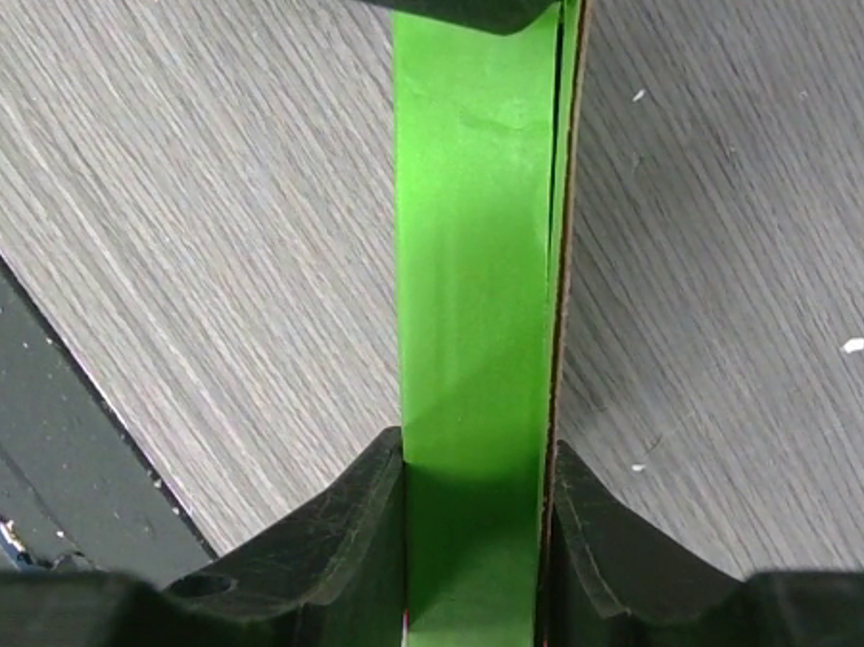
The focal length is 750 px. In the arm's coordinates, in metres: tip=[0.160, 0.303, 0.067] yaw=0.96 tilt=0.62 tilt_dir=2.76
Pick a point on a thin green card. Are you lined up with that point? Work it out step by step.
Thin green card: at (482, 100)
Going straight down, the gripper lands at: (474, 449)
Gap right in the image ≈ 0.007 m
Gap up in the image ≈ 0.063 m
Image right, in the arm's axes = (cos(yaw), sin(yaw)) = (cos(0.96), sin(0.96)) = (0.574, 0.819)
Image up, in the arm's axes = (-sin(yaw), cos(yaw)) = (-0.819, 0.574)
Move = gap right × image right + gap up × image up = 0.007 × (0.574, 0.819) + 0.063 × (-0.819, 0.574) = (-0.048, 0.042) m
Target = tip + move = (0.160, 0.303) + (-0.048, 0.042) = (0.112, 0.345) m
Length of the move = √((-0.048)² + 0.042²) = 0.064 m
Lined up (within 0.02 m)? 0.064 ≥ 0.02, so no
